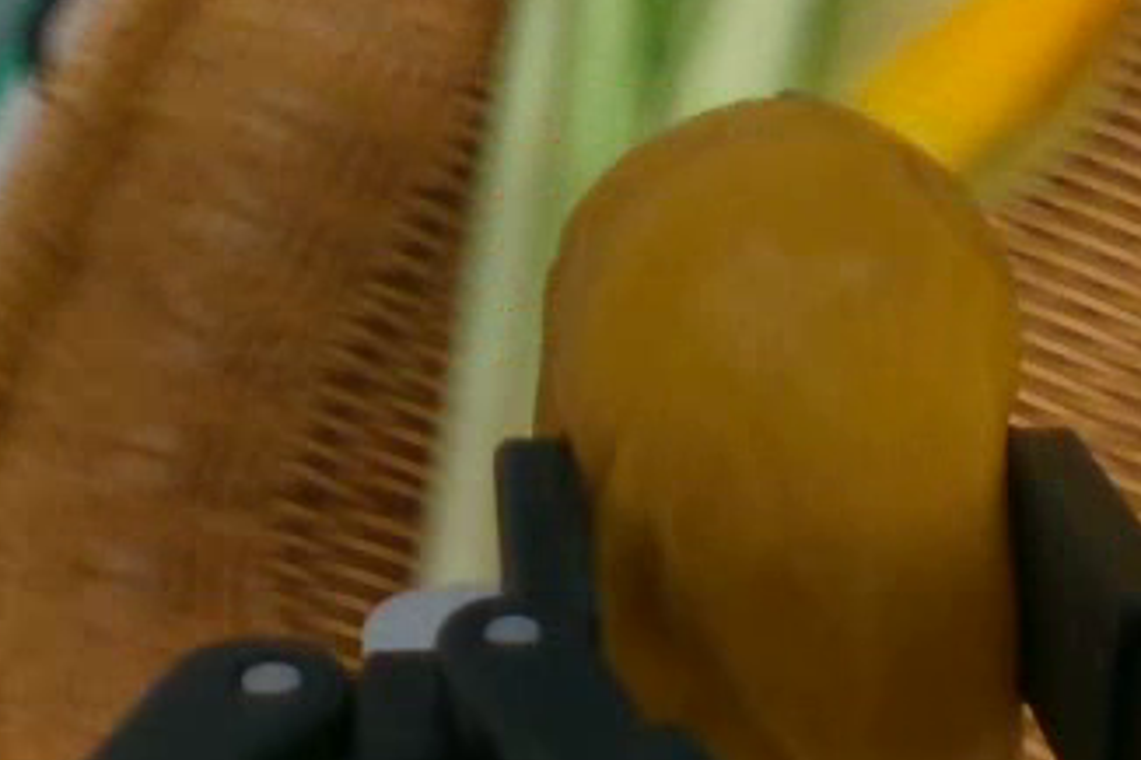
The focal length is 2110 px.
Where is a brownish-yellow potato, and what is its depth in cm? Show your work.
Location: (778, 362)
Edge pixels: (590, 488), (1003, 485)
Apparent size = sqrt((1003 - 590)^2 + (488 - 485)^2) = 413 px
Actual size ≈ 3.6 cm
Depth = focal length * actual size / apparent size = 2110 * 3.6 / 413 = 18.4 cm
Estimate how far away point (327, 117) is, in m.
0.405
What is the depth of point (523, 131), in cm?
37.7
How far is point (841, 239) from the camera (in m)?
0.185
